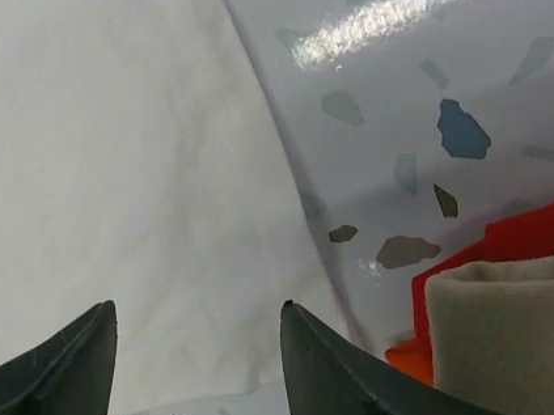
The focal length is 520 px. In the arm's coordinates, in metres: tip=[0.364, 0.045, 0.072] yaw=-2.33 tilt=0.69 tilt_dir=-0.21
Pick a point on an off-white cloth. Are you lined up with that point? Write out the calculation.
Off-white cloth: at (53, 89)
Spot straight below the gripper: (259, 256)
Offset right in the image ≈ -0.090 m
Offset up in the image ≈ 0.063 m
Image right, in the arm's axes = (cos(yaw), sin(yaw)) = (cos(-2.33), sin(-2.33)) = (-0.688, -0.725)
Image up, in the arm's axes = (-sin(yaw), cos(yaw)) = (0.725, -0.688)
Move = offset right * image right + offset up * image up = -0.090 * (-0.688, -0.725) + 0.063 * (0.725, -0.688) = (0.108, 0.022) m
New position = tip + move = (0.364, 0.045) + (0.108, 0.022) = (0.472, 0.067) m
Distance to move = sqrt(0.108^2 + 0.022^2) = 0.110 m
Lined up (within 0.02 m)? 0.110 >= 0.02, so no
